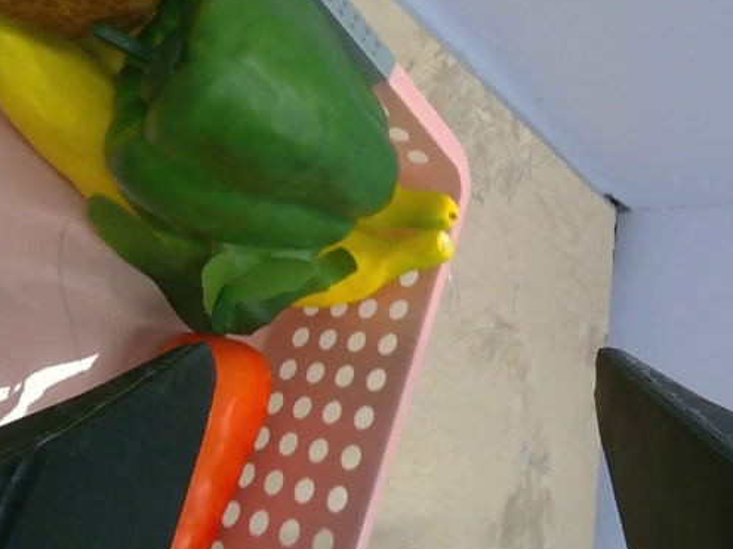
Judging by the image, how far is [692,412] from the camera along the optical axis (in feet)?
0.318

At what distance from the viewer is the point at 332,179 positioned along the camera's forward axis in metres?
0.190

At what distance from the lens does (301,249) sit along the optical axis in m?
0.228

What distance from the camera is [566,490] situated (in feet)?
1.761

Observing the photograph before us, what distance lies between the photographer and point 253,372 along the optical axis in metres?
0.234

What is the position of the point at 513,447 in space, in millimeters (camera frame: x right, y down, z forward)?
(108, 127, 465)

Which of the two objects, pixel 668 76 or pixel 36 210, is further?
pixel 668 76

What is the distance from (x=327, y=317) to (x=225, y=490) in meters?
0.079

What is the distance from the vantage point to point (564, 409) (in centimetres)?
53.8

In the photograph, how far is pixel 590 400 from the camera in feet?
1.904

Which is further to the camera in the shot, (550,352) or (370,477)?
(550,352)

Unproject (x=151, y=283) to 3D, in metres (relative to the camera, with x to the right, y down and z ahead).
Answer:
(-0.079, 0.003, 0.248)

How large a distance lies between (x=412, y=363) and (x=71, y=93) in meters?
0.142

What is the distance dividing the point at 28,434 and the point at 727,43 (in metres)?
0.446

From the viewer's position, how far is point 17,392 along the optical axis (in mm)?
214

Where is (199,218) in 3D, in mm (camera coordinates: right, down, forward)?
(-48, -17, 191)

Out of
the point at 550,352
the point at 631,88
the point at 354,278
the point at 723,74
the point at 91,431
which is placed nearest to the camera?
the point at 91,431

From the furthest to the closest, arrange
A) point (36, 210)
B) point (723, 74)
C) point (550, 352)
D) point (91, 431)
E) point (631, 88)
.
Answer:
point (550, 352)
point (631, 88)
point (723, 74)
point (36, 210)
point (91, 431)

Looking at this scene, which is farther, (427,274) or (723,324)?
(723,324)

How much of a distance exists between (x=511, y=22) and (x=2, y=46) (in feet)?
1.037

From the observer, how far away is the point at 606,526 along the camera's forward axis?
62.7 centimetres

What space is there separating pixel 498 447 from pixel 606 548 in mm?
277

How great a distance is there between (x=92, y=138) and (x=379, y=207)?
0.091 m
